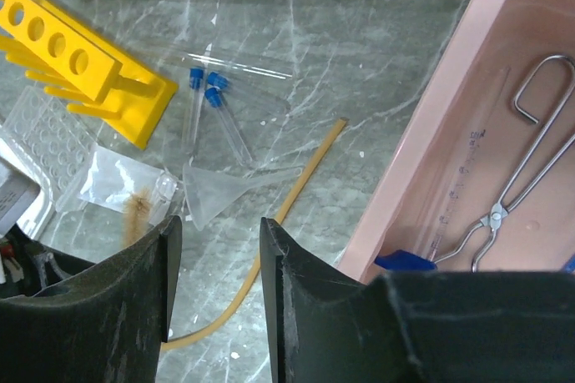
Prompt: To approach the brush at (138, 204) from its side facing away from the gripper, should you come in from the right or left, in the camera's view?
Response: Left.

Prompt: Scanning the camera image from right to left, does the brush at (138, 204) show up earlier than the gripper?
Response: No.

Prompt: Which side should I shove the pink bin at (465, 143) from, left or right, so it slides out of the frame across the more distant side edge?
Response: Right.

